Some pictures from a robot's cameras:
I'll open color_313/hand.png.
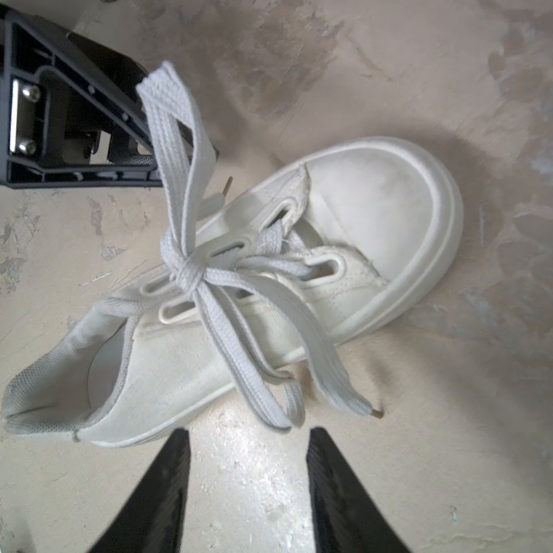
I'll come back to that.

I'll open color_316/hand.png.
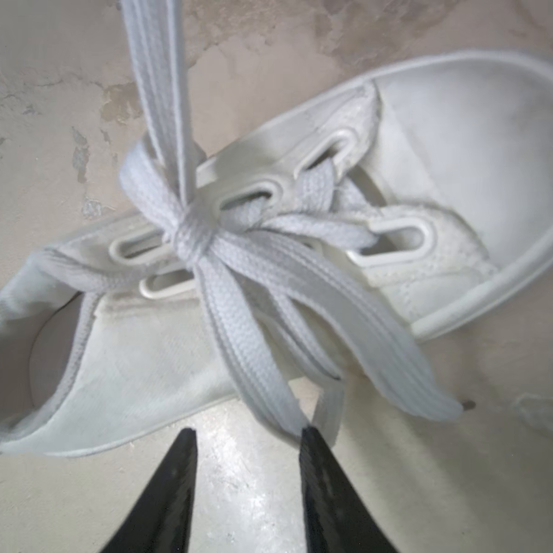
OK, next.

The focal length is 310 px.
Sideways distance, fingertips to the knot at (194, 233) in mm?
14 mm left, more or less.

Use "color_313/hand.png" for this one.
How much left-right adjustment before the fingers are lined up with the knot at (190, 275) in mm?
For the knot at (190, 275): 24 mm left.

